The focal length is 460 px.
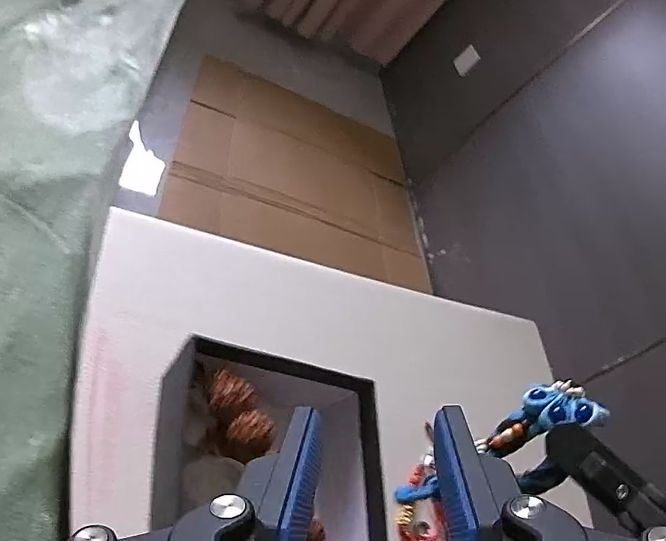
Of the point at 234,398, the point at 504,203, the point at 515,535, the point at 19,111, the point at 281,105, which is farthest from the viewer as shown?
the point at 281,105

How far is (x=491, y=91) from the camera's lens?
45.15 inches

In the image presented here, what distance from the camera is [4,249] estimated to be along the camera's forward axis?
216 millimetres

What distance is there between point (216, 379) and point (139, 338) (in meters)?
0.064

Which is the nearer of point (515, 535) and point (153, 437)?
point (515, 535)

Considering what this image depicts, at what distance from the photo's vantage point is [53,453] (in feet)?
0.607

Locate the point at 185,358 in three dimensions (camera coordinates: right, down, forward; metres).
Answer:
(-0.065, 0.038, 0.193)

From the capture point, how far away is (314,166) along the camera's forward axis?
1175 mm

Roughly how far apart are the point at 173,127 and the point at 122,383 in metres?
0.884

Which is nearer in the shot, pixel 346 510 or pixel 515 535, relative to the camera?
pixel 515 535

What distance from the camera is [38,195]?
0.808 ft

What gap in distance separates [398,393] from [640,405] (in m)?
0.569

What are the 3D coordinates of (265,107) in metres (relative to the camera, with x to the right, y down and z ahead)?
(-0.189, -0.446, 1.205)

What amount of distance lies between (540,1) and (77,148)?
126.4cm

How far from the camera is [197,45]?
3.917ft

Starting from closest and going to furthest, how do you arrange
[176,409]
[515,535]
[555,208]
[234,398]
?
1. [515,535]
2. [176,409]
3. [234,398]
4. [555,208]

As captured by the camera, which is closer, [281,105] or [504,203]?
[504,203]

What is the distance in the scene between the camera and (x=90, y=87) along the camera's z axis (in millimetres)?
323

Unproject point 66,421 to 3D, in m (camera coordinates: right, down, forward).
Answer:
(-0.139, 0.074, 0.200)

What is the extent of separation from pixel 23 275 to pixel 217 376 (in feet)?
0.429

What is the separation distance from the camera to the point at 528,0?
1.091m

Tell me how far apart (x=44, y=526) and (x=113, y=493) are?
4.0 centimetres

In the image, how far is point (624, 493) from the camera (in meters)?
0.130
